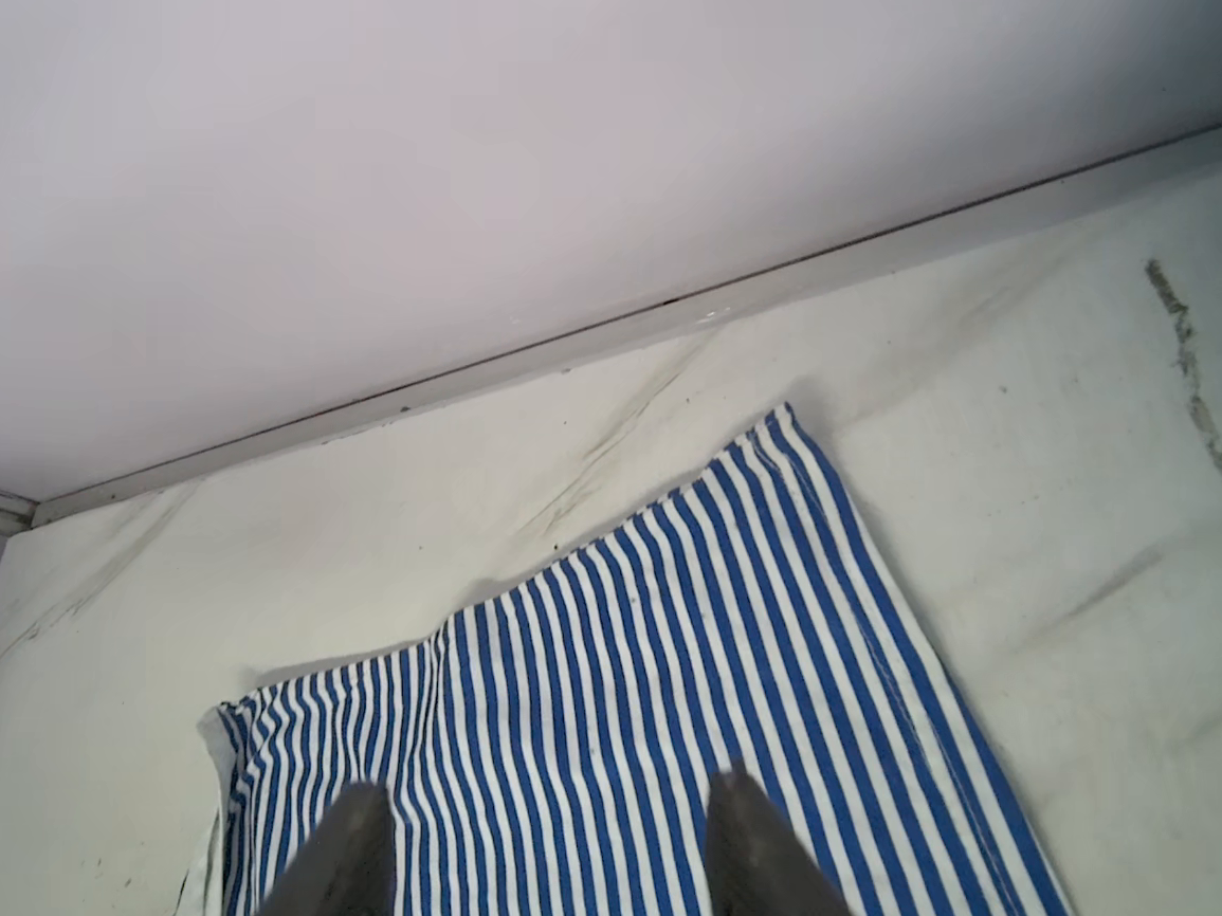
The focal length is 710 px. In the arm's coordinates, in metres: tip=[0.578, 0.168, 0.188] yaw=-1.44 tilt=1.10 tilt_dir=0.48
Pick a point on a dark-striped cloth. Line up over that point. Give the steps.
Dark-striped cloth: pixel (711, 643)
Where the gripper would land: (857, 843)
Offset right in the image ≈ -0.038 m
Offset up in the image ≈ 0.059 m
Image right, in the arm's axes = (cos(yaw), sin(yaw)) = (cos(-1.44), sin(-1.44)) = (0.130, -0.991)
Image up, in the arm's axes = (-sin(yaw), cos(yaw)) = (0.991, 0.130)
Move = offset right × image right + offset up × image up = -0.038 × (0.130, -0.991) + 0.059 × (0.991, 0.130) = (0.054, 0.045) m
Target = tip + move = (0.578, 0.168) + (0.054, 0.045) = (0.632, 0.213) m
Distance to move = √(0.054² + 0.045²) = 0.070 m
Already lined up (within 0.02 m)? 0.070 ≥ 0.02, so no
